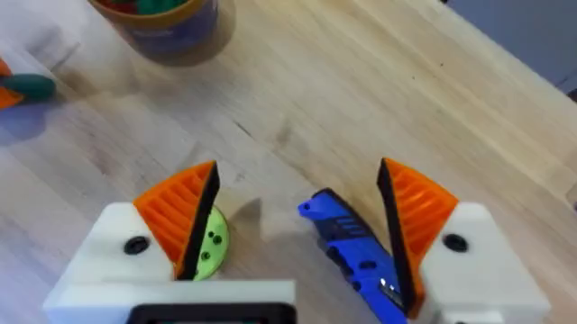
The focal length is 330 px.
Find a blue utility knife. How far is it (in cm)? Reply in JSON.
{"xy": [355, 256], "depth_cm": 33.0}
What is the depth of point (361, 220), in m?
0.345
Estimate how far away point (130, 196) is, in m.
0.369
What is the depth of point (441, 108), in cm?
42.5
